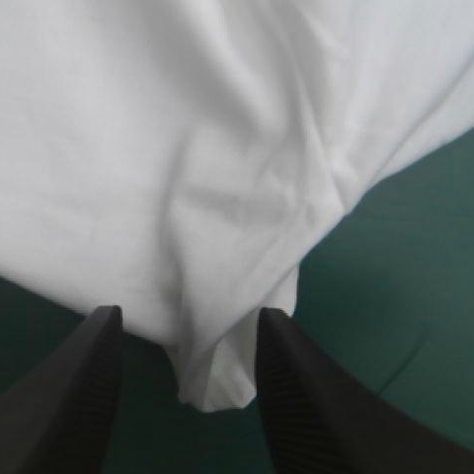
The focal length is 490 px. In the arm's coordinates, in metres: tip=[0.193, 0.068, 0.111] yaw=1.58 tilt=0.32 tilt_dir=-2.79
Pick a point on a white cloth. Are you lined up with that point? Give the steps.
White cloth: pixel (150, 157)
Spot straight below the gripper: (194, 322)
Error right in the image ~ -0.016 m
Error up in the image ~ 0.047 m
Image right, in the arm's axes = (cos(yaw), sin(yaw)) = (cos(1.58), sin(1.58)) = (-0.009, 1.000)
Image up, in the arm's axes = (-sin(yaw), cos(yaw)) = (-1.000, -0.009)
Move = error right * image right + error up * image up = -0.016 * (-0.009, 1.000) + 0.047 * (-1.000, -0.009) = (-0.047, -0.016) m
New position = tip + move = (0.193, 0.068) + (-0.047, -0.016) = (0.146, 0.052) m
Length of the move = sqrt((-0.047)**2 + (-0.016)**2) = 0.050 m
Lined up (within 0.02 m)? 0.050 >= 0.02, so no
